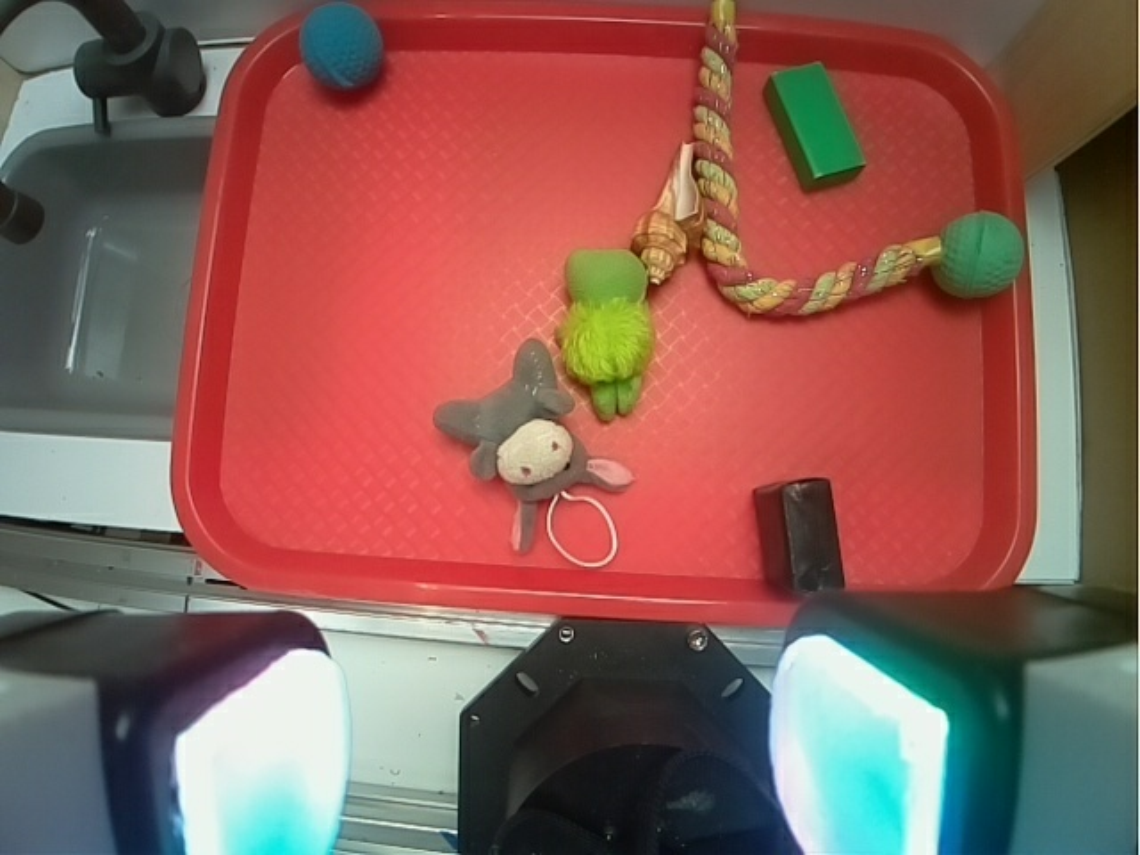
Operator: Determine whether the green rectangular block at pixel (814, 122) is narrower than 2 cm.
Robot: no
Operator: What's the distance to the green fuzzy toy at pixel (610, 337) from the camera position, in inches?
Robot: The green fuzzy toy at pixel (610, 337) sits about 10.3 in away.
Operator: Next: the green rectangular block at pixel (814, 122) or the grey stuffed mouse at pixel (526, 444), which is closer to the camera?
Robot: Pretty sure it's the grey stuffed mouse.
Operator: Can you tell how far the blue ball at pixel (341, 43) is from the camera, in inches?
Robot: Somewhere near 11.3 in.
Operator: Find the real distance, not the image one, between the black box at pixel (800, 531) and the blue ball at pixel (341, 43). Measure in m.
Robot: Around 0.321 m.
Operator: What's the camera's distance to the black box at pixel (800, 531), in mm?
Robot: The black box at pixel (800, 531) sits about 235 mm away.
